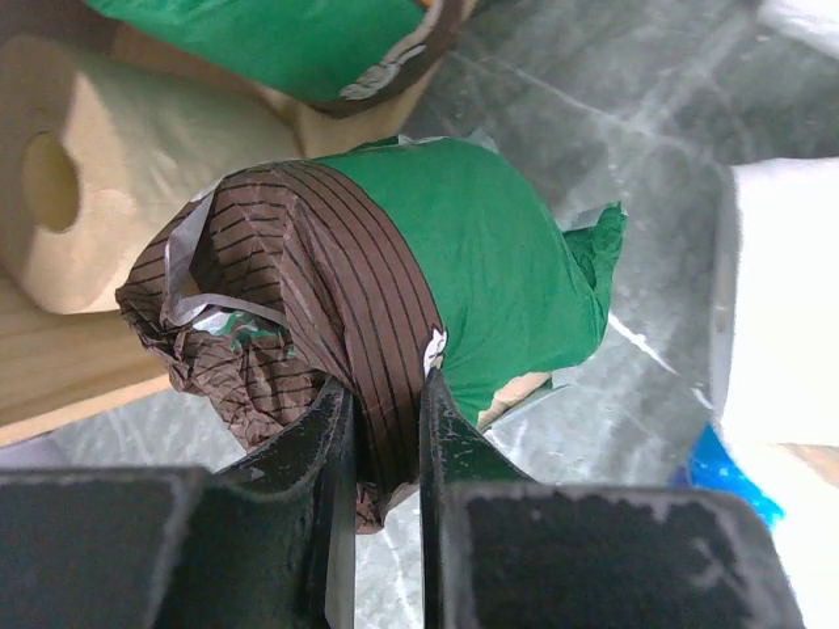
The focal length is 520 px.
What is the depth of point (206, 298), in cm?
13.1
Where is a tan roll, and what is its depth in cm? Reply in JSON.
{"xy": [112, 143], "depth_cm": 19.3}
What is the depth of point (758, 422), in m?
0.193
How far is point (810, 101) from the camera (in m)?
0.239
